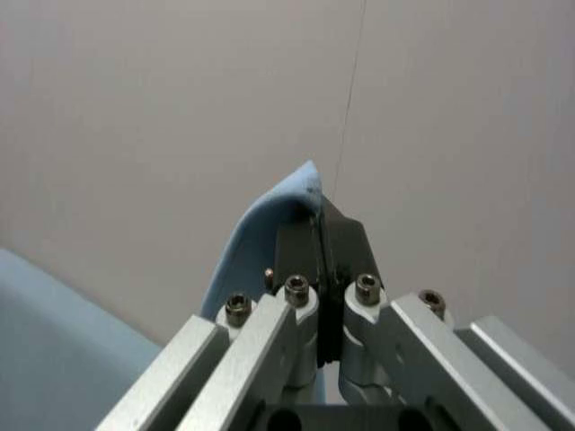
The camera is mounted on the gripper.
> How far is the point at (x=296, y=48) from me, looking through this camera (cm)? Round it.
64 cm
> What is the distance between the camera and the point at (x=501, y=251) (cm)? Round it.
48 cm
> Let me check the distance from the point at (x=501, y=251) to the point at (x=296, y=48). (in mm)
489 mm
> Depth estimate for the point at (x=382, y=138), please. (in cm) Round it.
56 cm
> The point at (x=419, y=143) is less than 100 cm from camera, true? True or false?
true
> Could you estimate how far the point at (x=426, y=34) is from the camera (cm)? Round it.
54 cm
